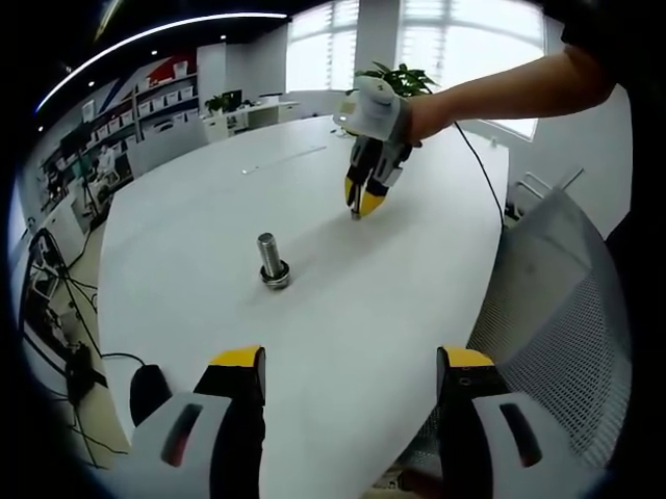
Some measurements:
1. Depth reading at the spot at pixel 378,387, in cm? Just the number.
17.2
2. how far apart the spot at pixel 471,312 and the spot at pixel 207,333
Give it in cm. Just the number.
30.7
3. Is the spot at pixel 471,312 more distant from the camera than 40 cm?
no
4. Estimate depth: the spot at pixel 206,172. Give it in cm. Just the number.
53.0
5. When you look at this photo, can you tell me which of the two, the spot at pixel 207,333 or the spot at pixel 240,269, is positioned farther away from the camera that took it?
spot at pixel 240,269
6. How far does the spot at pixel 425,229 lie from the point of view of this shot, in cm? Just the number.
35.2
7. So is the spot at pixel 340,207 further from the camera than 77 cm, would you say?
no
8. Measure the straight-line distance from the spot at pixel 378,387 to the spot at pixel 425,229. Give it in cm. Just the number.
26.3
